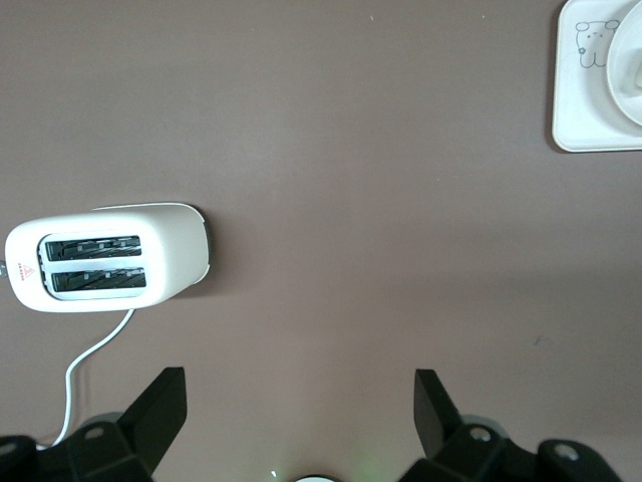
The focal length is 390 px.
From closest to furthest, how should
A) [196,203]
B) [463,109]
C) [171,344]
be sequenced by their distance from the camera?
[463,109] → [196,203] → [171,344]

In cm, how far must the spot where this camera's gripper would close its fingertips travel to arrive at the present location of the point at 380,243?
47.9

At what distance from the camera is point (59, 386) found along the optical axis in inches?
27.63

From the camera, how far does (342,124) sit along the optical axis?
0.603 m

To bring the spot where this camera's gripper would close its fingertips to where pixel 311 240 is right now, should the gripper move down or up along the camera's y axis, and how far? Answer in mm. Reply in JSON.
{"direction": "up", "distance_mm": 70}

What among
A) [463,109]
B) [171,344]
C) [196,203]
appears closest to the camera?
[463,109]

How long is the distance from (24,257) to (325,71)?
490 mm

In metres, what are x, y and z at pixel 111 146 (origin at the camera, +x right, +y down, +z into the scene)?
(-0.347, -0.162, 0.631)

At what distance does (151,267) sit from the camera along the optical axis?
49.2 cm

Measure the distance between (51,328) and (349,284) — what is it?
1.757ft

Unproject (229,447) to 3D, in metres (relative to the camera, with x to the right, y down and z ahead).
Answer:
(-0.172, 0.366, 0.701)

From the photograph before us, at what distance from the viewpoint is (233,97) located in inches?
23.92

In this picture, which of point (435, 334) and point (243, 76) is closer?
point (243, 76)

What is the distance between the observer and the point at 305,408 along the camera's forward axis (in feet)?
2.231

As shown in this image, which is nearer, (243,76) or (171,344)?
(243,76)

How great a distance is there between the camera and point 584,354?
2.082ft

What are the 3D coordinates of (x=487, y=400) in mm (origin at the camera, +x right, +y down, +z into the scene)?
(277, 263, 657)

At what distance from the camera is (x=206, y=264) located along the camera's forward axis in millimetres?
626

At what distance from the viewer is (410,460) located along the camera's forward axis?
0.683m

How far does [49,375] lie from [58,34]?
1.905ft

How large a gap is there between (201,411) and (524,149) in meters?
0.697

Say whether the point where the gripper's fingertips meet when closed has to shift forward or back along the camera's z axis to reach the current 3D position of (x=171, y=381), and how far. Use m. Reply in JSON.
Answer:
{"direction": "back", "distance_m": 0.026}

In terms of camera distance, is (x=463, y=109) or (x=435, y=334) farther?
(x=435, y=334)

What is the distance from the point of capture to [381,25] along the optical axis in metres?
0.578

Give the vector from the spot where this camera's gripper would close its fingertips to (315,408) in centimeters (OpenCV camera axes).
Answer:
(-0.5, 22.3, 51.4)

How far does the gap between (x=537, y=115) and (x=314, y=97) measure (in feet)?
1.114

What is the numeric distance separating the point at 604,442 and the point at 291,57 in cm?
81.7
